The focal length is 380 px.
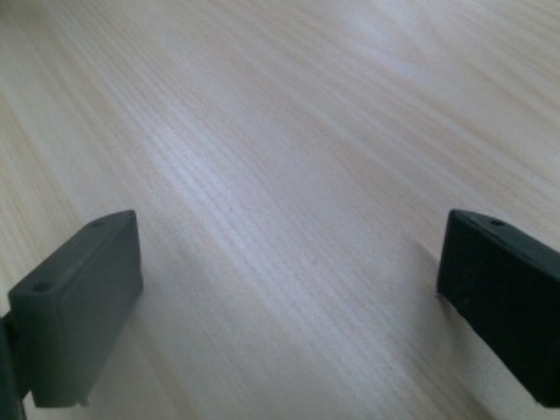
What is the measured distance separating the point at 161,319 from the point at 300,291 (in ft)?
0.122

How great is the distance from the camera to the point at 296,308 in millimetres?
101

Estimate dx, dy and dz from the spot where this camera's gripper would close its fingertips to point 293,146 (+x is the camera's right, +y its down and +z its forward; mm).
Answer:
(2, -28, 14)

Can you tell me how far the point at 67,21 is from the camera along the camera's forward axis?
0.152 meters

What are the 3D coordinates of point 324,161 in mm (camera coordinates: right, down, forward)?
(14, -15, 124)

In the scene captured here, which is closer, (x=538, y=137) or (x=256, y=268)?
(x=256, y=268)

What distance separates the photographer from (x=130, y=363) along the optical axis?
9.2 centimetres

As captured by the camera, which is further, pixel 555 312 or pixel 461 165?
pixel 461 165

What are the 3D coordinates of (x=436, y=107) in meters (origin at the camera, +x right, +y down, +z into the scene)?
(0.055, -0.036, 0.137)

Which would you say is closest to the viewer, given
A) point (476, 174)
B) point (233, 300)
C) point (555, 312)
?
point (555, 312)

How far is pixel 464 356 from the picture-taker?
0.098 meters

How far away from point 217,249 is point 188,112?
2.08 inches

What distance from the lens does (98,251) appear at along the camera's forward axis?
6.8cm

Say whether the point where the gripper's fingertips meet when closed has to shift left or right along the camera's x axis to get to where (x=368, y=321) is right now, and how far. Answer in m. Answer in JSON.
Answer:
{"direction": "right", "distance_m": 0.021}

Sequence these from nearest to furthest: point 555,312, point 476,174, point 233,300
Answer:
point 555,312 → point 233,300 → point 476,174

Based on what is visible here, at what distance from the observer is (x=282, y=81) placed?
0.461 ft

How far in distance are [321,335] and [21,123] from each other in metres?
0.120

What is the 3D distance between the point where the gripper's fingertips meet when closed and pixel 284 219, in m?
0.004

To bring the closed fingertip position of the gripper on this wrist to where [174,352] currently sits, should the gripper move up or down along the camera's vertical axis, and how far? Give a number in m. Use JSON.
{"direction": "down", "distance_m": 0.029}

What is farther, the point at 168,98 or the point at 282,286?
the point at 168,98

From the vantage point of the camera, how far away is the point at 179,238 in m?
0.109

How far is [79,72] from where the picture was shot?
0.138m

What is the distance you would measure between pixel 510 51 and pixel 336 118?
0.079 meters

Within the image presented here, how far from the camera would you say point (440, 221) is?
0.116m

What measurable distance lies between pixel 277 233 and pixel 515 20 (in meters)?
0.140

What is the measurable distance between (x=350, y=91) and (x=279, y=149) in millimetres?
37

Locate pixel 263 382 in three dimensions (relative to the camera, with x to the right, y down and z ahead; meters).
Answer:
(-0.004, 0.042, 0.092)
